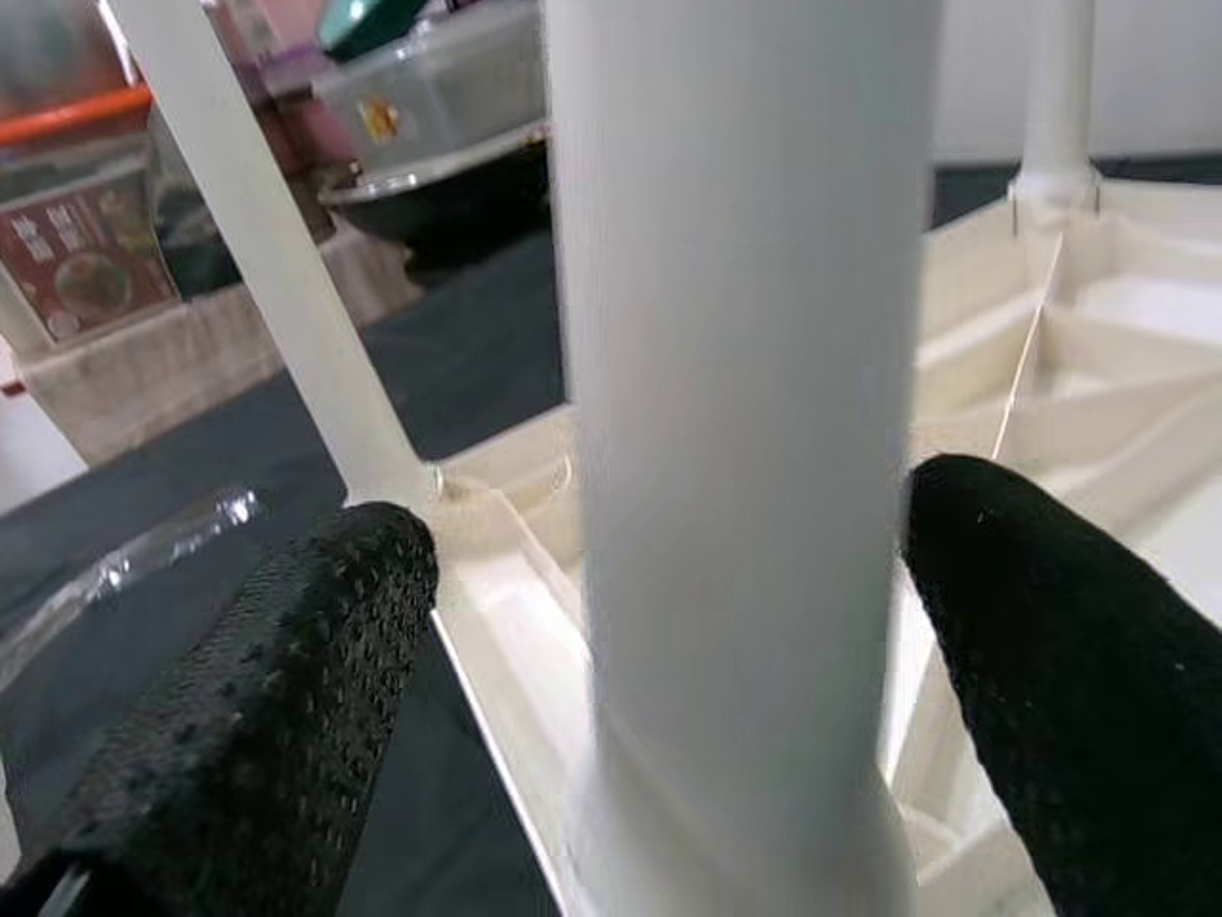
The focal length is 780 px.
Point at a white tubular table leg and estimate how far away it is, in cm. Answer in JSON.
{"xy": [739, 151], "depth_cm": 6.5}
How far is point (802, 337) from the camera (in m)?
0.07
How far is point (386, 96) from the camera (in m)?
0.92
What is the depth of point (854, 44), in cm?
6.2
